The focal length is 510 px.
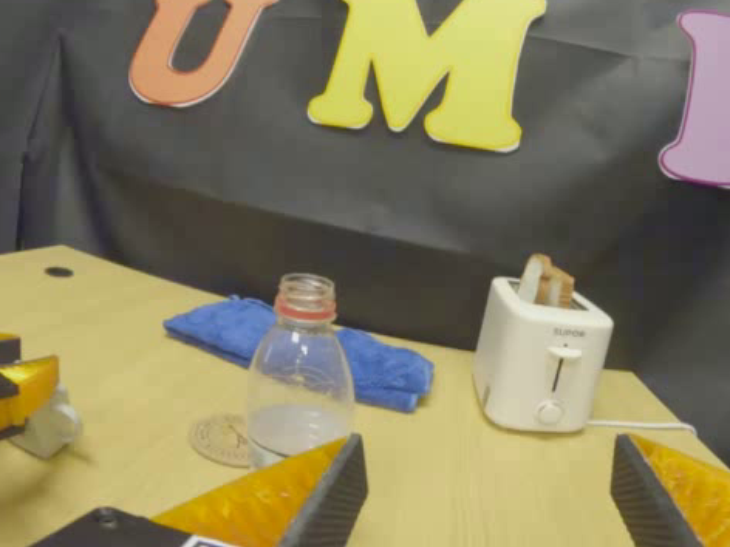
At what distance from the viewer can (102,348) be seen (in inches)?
23.55

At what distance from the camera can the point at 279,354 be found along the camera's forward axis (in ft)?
0.93

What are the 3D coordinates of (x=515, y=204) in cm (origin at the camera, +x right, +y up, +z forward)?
(22.6, 12.0, 74.1)

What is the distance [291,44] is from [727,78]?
73.5 cm

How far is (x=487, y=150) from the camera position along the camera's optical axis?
74.9 cm

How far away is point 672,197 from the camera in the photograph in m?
0.65

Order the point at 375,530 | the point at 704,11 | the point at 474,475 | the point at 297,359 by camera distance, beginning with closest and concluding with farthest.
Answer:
the point at 297,359
the point at 375,530
the point at 474,475
the point at 704,11

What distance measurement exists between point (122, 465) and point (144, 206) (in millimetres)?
661

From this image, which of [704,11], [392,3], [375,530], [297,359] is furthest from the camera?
[392,3]

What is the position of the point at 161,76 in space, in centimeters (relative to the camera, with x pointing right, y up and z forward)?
(-42.7, 42.6, 88.9)

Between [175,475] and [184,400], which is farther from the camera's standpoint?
[184,400]

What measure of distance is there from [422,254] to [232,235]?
34.0cm

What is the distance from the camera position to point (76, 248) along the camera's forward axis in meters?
0.99

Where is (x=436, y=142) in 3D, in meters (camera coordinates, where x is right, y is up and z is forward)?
(0.108, 0.235, 0.775)

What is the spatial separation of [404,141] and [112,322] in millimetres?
555

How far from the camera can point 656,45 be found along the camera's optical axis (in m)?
0.62

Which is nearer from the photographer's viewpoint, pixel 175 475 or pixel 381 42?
pixel 175 475

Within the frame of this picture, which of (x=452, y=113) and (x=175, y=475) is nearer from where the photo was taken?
(x=175, y=475)

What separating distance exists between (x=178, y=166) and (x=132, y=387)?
20.11 inches

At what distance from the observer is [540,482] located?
1.449 ft

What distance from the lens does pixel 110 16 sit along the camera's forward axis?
918 millimetres

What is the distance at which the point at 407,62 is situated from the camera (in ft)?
2.53

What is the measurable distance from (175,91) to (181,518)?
0.97 metres
